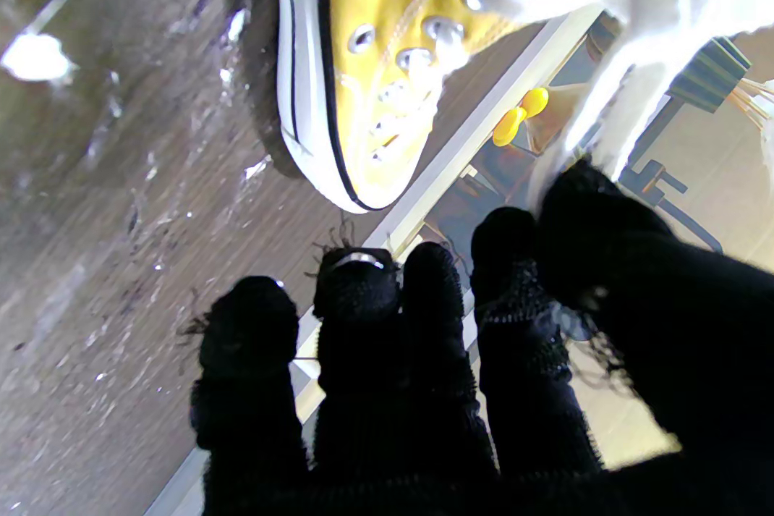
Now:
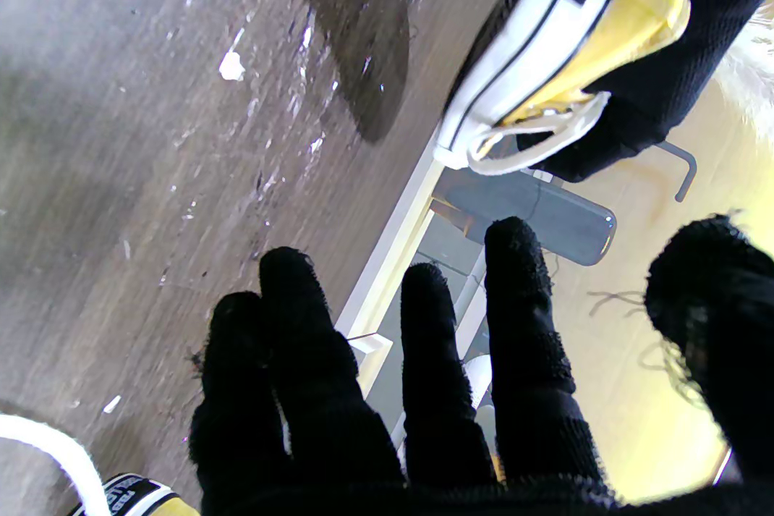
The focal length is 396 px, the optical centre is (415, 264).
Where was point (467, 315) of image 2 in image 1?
hidden
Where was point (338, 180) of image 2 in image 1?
[293, 206]
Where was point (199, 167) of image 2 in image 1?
out of view
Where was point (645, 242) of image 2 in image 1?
hidden
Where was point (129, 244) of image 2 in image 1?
out of view
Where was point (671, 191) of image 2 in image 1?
hidden
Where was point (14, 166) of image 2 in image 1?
out of view
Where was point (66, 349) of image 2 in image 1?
out of view
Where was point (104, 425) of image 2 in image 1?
out of view
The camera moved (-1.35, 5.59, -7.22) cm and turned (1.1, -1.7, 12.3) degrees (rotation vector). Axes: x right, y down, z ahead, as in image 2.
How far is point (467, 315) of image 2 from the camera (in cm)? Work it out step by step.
In image 1: hidden, so can't triangulate
Depth by eye ≈ 59.5 cm
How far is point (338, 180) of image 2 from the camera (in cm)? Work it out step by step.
In image 1: (293, 206)
Lens distortion: small
Without the rotation = (293, 206) rotated by (-1.1, 1.7, -12.3) degrees = (297, 240)
Parallax in y = 240 - 180 = 60 px
Pixels from centre = 240 - 264 = -24 px
Depth = (focal length * move down - pixels from centre * move ahead) / parallax = (396 * 5.59 - (-24) * (-7.22)) / 60 = (2213.64 - 173.28) / 60 = 2040.36 / 60 = 34.0 cm
